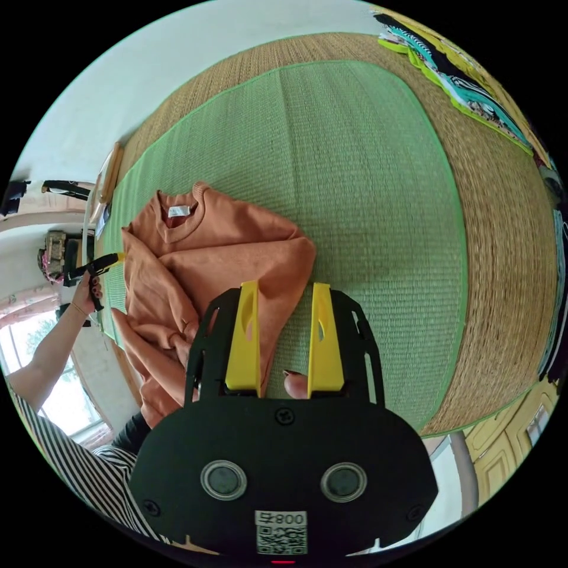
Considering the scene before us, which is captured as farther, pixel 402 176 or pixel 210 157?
pixel 210 157

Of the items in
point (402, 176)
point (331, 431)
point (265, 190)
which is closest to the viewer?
point (331, 431)

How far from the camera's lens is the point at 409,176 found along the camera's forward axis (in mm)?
121

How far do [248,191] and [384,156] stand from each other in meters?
0.17

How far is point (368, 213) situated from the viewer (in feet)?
0.48

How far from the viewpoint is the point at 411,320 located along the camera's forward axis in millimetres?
145

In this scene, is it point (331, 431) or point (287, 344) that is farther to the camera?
point (287, 344)

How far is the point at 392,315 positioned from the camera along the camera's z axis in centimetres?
15.2

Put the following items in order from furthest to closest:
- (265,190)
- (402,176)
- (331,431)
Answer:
(265,190) > (402,176) > (331,431)

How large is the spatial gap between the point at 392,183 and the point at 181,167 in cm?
33.6

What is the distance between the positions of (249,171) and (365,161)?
0.14 m

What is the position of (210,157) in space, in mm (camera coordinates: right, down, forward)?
(-122, -208, 200)

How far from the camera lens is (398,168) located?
4.85 inches

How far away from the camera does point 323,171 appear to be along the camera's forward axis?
0.500ft

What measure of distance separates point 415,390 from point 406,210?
0.691 feet

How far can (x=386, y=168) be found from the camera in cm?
12.8

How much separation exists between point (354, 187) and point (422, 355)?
199mm

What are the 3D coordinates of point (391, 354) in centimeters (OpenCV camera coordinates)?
(11.7, 7.3, 15.6)

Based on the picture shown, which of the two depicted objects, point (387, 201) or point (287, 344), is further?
point (287, 344)

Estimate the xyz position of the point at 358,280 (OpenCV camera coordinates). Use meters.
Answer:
(0.072, -0.008, 0.160)

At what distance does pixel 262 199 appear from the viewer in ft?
0.60

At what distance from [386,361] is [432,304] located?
8.1 cm

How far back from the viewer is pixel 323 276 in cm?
17.1
